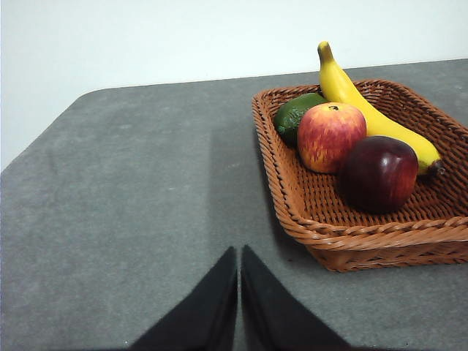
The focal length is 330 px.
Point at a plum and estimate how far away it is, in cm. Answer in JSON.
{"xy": [378, 173], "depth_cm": 26.7}
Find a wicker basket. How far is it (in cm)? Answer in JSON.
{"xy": [307, 201], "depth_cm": 31.8}
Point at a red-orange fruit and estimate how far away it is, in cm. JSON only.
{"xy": [330, 136], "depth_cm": 31.8}
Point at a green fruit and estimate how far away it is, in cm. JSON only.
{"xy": [294, 112], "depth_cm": 38.4}
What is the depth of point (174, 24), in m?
0.642
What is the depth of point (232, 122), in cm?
51.6
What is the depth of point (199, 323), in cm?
7.5
